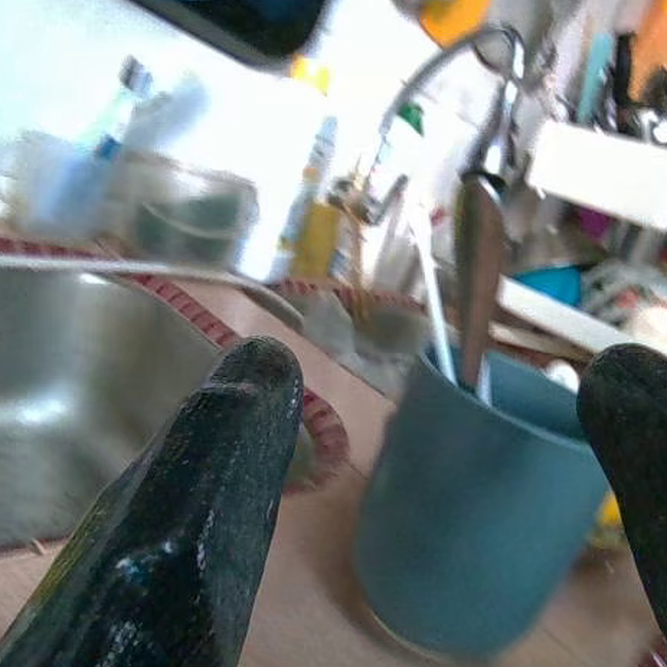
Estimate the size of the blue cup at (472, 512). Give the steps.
Physical size ≈ 11.8 cm
Endpoints: (413, 644), (537, 371)
Apparent size = √((537 − 413)² + (644 − 371)²) = 300 px
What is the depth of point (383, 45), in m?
0.72
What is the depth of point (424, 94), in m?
0.81
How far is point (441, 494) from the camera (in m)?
0.19
